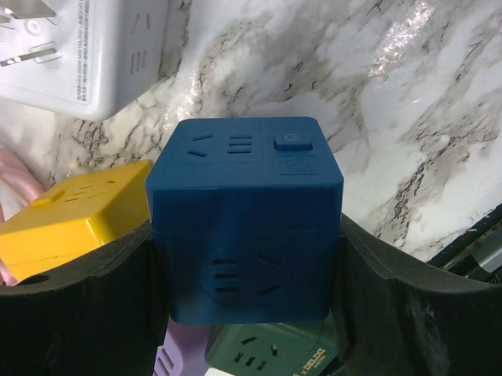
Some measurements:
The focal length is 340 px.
Measured sideways from the fingers, the position of the white adapter at 78,30 is 0.053 meters left.
In the gripper's forward direction, the gap from the tips to the white adapter at 78,30 measures 0.021 meters.
